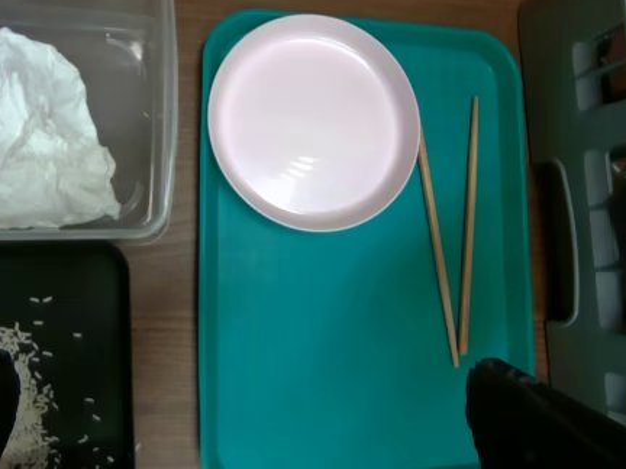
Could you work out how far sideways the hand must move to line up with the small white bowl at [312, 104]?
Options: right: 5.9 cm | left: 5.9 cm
right: 5.9 cm
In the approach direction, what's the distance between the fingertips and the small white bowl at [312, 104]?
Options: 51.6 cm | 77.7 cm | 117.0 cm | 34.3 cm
34.3 cm
